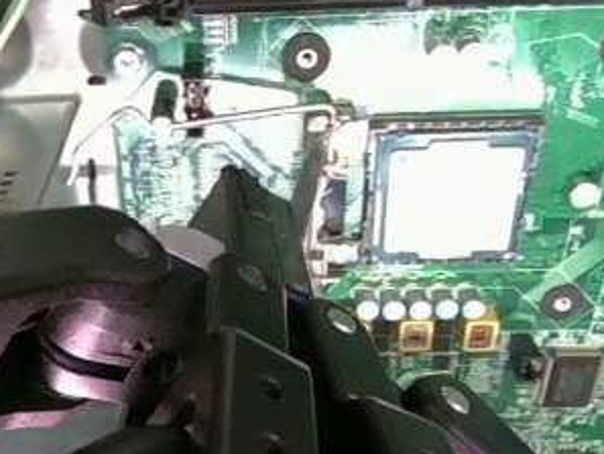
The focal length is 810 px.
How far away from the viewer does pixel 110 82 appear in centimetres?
19.9

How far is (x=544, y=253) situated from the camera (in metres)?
0.233

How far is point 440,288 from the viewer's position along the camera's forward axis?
23.3 centimetres

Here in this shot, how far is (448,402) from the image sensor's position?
12.4 cm

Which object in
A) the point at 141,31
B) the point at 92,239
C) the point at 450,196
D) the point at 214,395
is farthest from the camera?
the point at 450,196

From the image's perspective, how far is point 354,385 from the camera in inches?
4.45

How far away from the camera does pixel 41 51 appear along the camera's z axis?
202mm

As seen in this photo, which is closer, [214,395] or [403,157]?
[214,395]

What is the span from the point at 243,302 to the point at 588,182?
13.3 cm

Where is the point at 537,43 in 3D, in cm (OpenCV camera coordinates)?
(5.5, -4.3, 20.1)

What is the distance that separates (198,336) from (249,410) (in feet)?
0.072

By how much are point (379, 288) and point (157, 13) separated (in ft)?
0.328

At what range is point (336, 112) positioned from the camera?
20.5 centimetres

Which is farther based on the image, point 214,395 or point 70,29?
point 70,29

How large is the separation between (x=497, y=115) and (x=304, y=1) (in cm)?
5.7

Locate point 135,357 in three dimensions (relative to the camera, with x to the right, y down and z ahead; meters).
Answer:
(-0.024, 0.019, 0.113)

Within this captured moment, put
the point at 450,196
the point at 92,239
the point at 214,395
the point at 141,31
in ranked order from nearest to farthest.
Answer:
the point at 214,395 < the point at 92,239 < the point at 141,31 < the point at 450,196

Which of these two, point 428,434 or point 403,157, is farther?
point 403,157

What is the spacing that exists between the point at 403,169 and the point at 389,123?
0.042ft

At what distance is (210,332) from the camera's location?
4.10 inches

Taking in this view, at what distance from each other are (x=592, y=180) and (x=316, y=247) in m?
0.073

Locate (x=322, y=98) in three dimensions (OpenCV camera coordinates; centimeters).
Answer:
(0.5, -3.2, 20.5)

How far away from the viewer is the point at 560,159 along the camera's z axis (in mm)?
218
